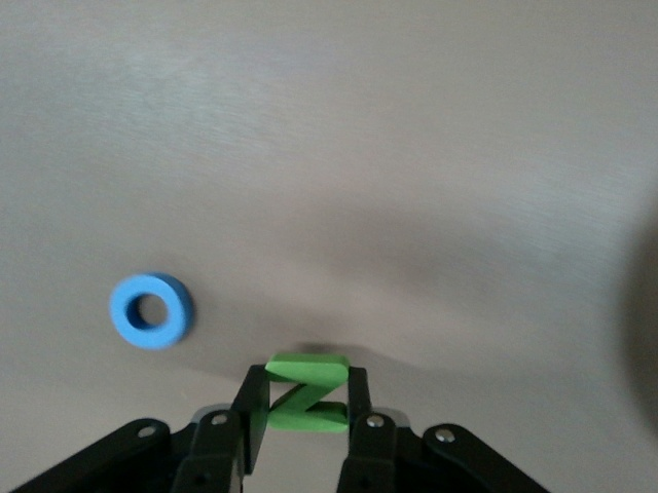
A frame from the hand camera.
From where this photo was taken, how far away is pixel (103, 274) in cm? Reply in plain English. About 17.2 cm.
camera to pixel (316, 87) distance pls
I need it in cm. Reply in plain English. It's about 15.5 cm away.
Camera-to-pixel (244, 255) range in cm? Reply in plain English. I'd estimate 16.8 cm.
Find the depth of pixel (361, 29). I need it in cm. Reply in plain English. I'd estimate 15.1 cm.
